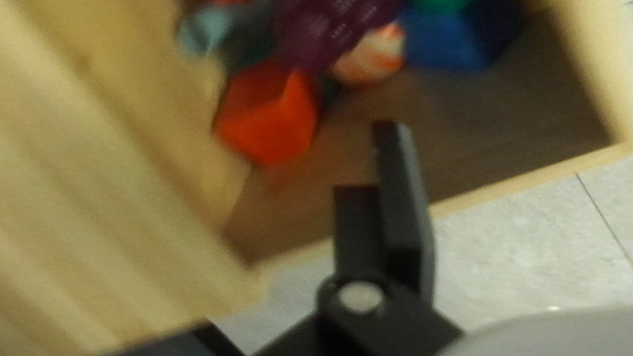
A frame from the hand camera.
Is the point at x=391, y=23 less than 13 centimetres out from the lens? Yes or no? No.
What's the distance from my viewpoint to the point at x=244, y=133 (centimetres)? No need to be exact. Roughly 35 centimetres.
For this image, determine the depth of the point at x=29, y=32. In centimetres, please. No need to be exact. Roughly 24 centimetres.
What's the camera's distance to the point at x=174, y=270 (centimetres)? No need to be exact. Roughly 30 centimetres.
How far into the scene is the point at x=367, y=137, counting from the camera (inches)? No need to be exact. Roughly 13 inches.
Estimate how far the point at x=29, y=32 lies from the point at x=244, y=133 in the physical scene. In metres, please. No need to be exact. Roughly 0.12 metres.
